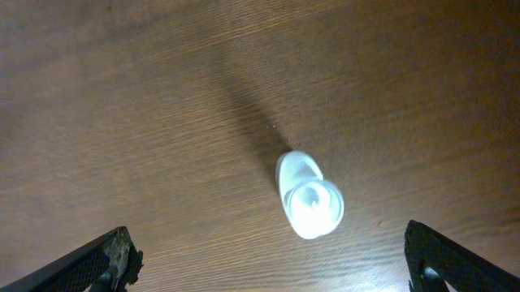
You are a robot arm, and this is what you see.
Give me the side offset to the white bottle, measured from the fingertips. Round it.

In the left-right direction, the white bottle is displaced from the claw by 3 centimeters to the right.

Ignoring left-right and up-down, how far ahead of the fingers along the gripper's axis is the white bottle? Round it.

Counting only the direction the gripper points, the white bottle is ahead of the jaw tips by 7 centimeters.

